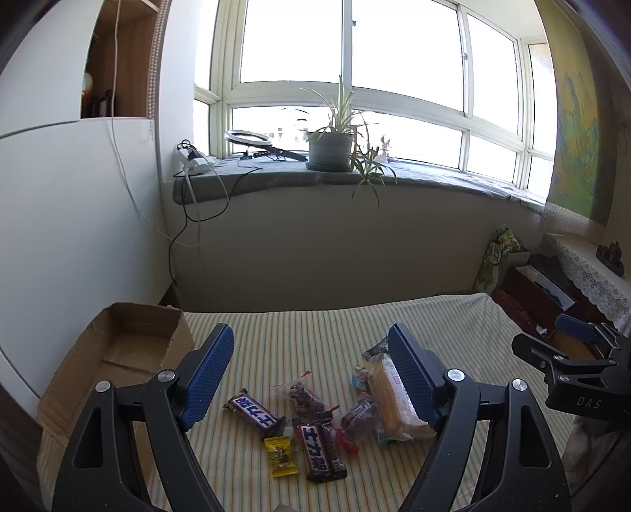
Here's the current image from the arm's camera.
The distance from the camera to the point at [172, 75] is 509 millimetres.
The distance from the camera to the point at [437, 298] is 448 millimetres.
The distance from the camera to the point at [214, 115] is 1094 millimetres.
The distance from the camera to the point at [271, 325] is 390 millimetres.
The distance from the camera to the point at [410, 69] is 1094 millimetres.
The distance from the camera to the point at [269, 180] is 633 millimetres.
